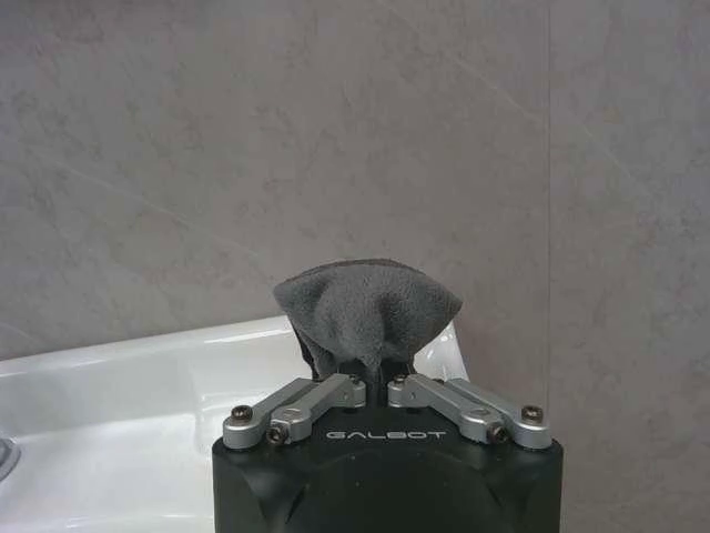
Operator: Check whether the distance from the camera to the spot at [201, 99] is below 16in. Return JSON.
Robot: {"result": true}
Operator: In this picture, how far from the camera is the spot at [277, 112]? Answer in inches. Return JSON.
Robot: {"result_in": 12.0}
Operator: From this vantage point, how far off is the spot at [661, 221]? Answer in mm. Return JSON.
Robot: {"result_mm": 336}
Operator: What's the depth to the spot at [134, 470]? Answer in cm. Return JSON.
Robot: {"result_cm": 34.5}
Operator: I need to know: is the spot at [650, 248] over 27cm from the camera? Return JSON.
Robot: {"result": true}
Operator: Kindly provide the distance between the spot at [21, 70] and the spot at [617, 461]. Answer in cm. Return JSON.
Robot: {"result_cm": 63.2}
